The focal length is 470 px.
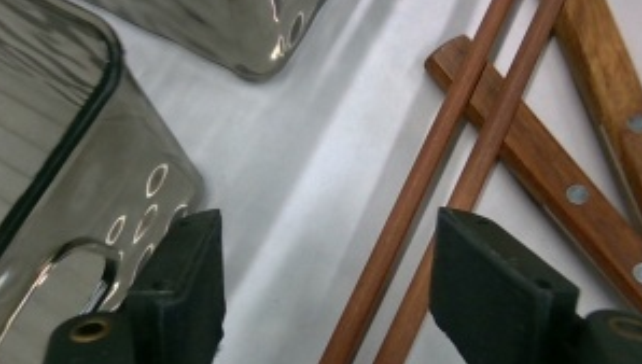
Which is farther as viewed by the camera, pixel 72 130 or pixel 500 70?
pixel 500 70

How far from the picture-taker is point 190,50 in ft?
0.533

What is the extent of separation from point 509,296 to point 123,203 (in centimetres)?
7.9

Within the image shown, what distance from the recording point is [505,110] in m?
0.147

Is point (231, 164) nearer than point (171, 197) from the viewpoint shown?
No

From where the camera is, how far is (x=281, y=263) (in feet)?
0.475

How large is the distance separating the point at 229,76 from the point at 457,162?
0.270ft

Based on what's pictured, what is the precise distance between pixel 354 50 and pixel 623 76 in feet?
0.275

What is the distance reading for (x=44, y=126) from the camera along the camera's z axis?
15.4cm

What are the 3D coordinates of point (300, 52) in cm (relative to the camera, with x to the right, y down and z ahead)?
(-0.8, -4.5, 16.6)

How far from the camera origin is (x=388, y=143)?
0.157 metres

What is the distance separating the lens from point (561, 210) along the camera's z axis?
140mm

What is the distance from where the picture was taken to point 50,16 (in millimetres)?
84

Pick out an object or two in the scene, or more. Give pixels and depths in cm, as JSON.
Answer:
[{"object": "chopsticks", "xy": [393, 233], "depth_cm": 14.4}]

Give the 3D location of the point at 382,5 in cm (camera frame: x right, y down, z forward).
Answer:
(2.1, -6.2, 17.2)

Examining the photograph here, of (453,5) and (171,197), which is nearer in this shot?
(171,197)

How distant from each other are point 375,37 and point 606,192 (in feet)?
0.296

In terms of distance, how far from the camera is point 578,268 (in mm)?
146
